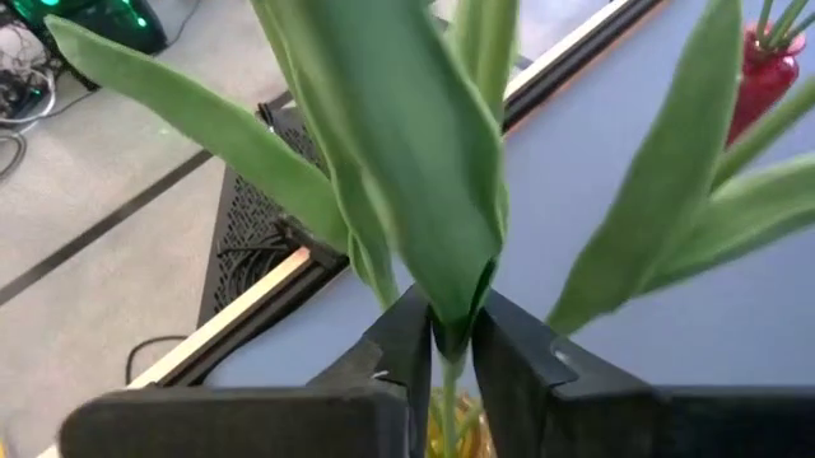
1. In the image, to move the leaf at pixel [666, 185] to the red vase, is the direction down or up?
Up.
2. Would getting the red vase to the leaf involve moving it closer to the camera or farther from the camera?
Closer.
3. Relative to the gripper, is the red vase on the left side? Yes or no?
No.
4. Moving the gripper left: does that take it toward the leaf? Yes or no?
No.
